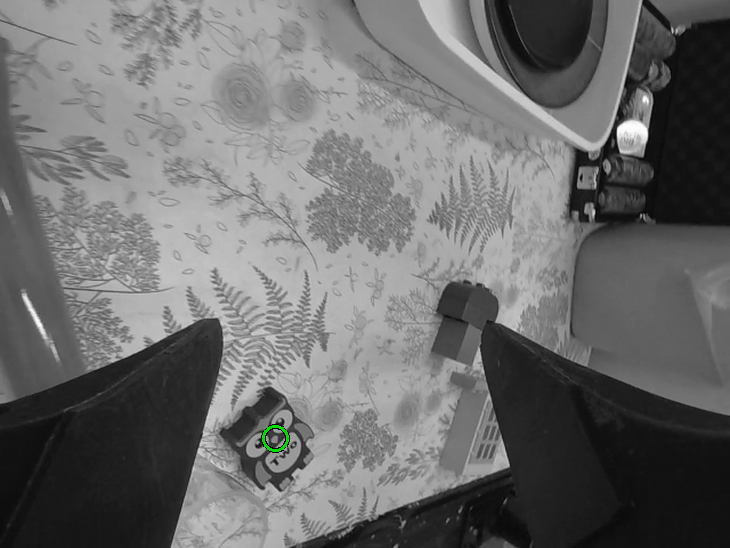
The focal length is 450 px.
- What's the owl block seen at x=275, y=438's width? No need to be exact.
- 2 inches
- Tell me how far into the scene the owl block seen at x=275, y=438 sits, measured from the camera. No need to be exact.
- 13 inches
